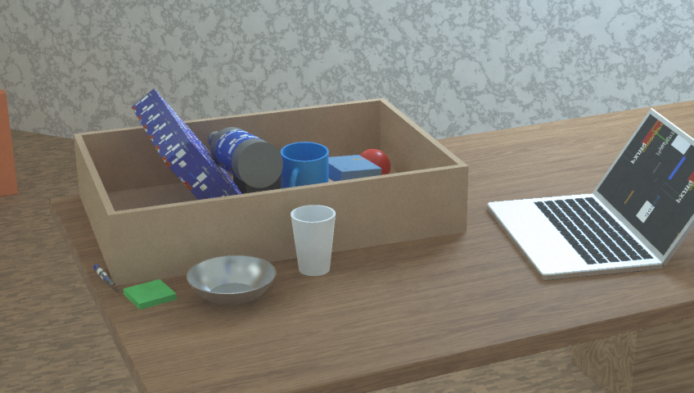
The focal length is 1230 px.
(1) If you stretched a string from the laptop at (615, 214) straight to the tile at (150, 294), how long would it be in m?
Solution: 0.81
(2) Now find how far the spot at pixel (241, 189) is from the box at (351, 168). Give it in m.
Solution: 0.23
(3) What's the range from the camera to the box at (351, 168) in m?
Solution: 2.14
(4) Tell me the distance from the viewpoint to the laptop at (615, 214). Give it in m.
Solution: 2.12
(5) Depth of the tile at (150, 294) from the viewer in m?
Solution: 1.86
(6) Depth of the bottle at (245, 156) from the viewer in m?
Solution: 1.98
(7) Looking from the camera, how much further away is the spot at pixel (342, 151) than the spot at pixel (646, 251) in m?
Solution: 0.42
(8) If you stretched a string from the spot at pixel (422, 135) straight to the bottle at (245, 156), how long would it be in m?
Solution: 0.37
